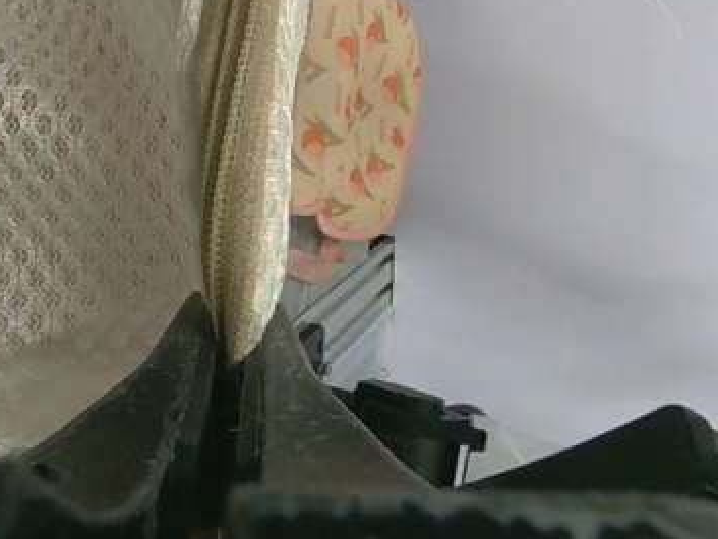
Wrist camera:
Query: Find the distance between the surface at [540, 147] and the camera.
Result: I'd estimate 77 centimetres.
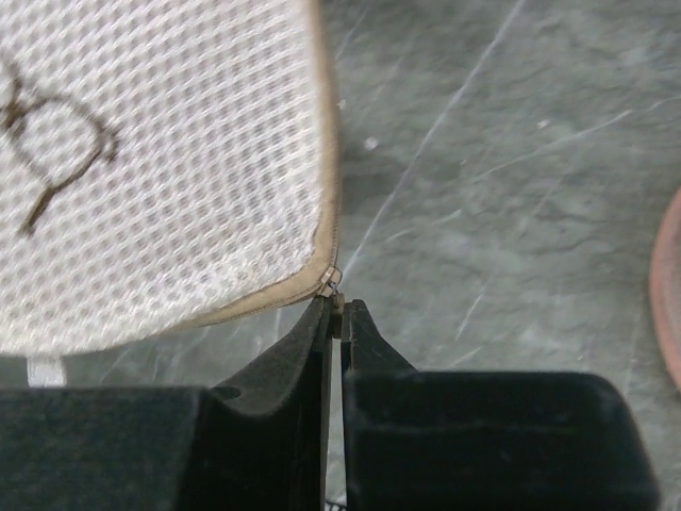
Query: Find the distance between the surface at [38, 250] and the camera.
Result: I'd estimate 15 centimetres.
